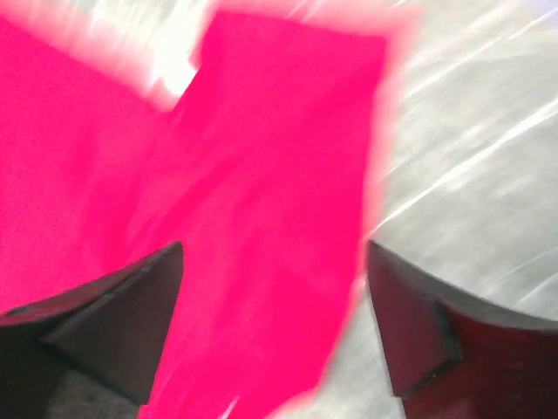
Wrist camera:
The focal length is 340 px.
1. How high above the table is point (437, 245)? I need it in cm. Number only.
0.0
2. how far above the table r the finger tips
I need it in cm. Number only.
15.1
